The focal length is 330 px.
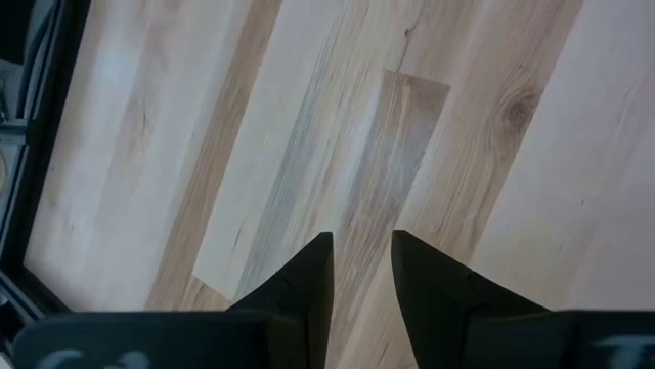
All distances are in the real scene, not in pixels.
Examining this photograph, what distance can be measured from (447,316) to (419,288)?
0.014 m

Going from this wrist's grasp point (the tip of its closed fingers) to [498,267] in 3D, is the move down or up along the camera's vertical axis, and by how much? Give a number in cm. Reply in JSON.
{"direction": "down", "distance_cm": 2.2}

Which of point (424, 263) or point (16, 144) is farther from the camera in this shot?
point (16, 144)

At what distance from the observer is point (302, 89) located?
0.728ft

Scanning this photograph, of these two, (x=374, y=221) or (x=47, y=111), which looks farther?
(x=47, y=111)

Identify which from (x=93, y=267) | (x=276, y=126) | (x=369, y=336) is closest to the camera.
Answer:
(x=369, y=336)

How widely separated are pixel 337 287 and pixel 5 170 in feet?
1.231

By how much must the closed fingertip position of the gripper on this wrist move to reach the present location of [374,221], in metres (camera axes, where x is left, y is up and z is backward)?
(-0.016, -0.001, -0.090)

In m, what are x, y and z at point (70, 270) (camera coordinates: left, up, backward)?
(0.257, -0.081, -0.324)

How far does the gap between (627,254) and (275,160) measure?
0.646 feet

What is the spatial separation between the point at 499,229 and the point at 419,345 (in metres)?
0.112

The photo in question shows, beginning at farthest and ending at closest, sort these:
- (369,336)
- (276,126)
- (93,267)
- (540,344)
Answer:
(93,267)
(276,126)
(369,336)
(540,344)

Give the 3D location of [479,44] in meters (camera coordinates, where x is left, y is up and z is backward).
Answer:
(-0.080, 0.077, -0.177)

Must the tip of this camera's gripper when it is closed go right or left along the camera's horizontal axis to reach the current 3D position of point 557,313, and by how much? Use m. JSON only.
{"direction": "right", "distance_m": 0.016}

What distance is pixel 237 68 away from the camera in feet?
0.805

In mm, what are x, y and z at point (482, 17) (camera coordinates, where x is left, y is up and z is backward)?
(-82, 92, -177)

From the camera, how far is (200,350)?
36mm

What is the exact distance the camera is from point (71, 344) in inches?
1.42

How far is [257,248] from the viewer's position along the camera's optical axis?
0.233 m

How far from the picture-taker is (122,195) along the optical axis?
295 millimetres

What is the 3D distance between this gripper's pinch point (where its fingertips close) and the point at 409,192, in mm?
90

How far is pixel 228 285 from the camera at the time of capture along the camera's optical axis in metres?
0.243

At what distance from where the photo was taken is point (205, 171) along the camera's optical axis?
25.5 cm

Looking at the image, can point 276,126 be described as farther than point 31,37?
No

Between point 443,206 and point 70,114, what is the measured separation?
14.53 inches

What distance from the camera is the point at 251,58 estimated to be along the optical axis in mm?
240
